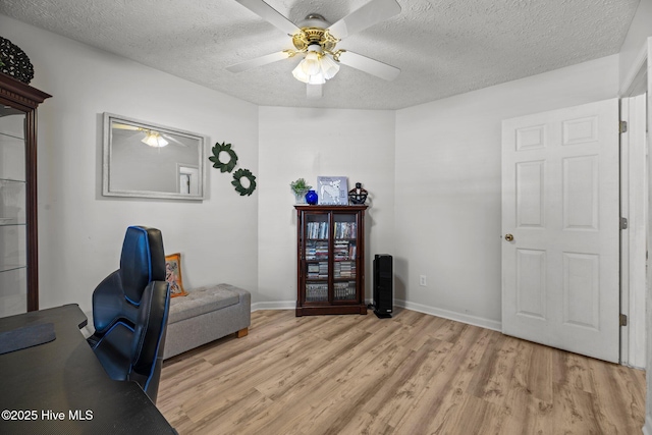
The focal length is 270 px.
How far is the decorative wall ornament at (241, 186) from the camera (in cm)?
318.2
